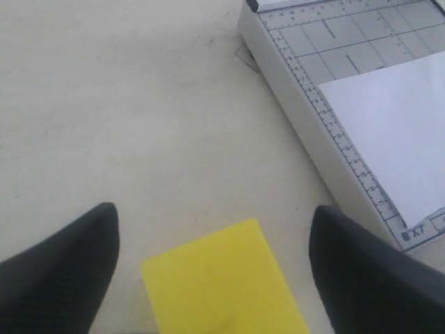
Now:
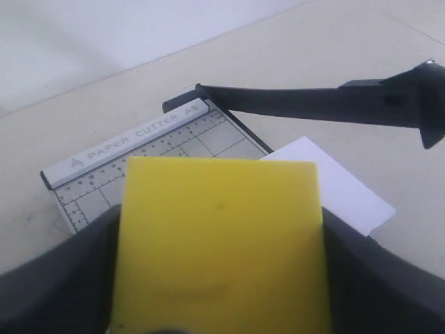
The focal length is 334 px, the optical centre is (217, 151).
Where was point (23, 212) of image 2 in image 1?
[206, 34]
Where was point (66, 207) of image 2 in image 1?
[271, 32]
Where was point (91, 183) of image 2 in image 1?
[292, 18]
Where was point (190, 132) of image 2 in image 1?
[388, 1]
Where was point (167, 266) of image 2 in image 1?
out of view
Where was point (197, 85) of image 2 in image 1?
out of view
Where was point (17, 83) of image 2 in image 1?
out of view
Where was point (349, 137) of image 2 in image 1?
out of view
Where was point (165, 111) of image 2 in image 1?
out of view
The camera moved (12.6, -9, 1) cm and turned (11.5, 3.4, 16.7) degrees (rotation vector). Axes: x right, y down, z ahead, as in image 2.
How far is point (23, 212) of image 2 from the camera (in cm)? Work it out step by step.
Same point in image 1: (206, 34)
Lens distortion: small
Without the rotation = (206, 34) rotated by (-11.5, -3.4, -16.7) degrees = (165, 114)
Shift in x = 165 - 23 = 142 px
Pixels from centre = 165 - 217 = -52 px
Depth = (focal length × move right - pixels from centre × move ahead) / shift = (334 × 12.6 - (-52) × 1) / 142 = (4208.4 - (-52)) / 142 = 4260.4 / 142 = 30.0 cm
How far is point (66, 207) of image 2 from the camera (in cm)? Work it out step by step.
Same point in image 1: (271, 32)
Lens distortion: small
Without the rotation = (271, 32) rotated by (-11.5, -3.4, -16.7) degrees = (224, 96)
Shift in x = 224 - 66 = 158 px
Pixels from centre = 224 - 217 = 7 px
Depth = (focal length × move right - pixels from centre × move ahead) / shift = (334 × 12.6 - 7 × 1) / 158 = (4208.4 - 7) / 158 = 4201.4 / 158 = 26.6 cm
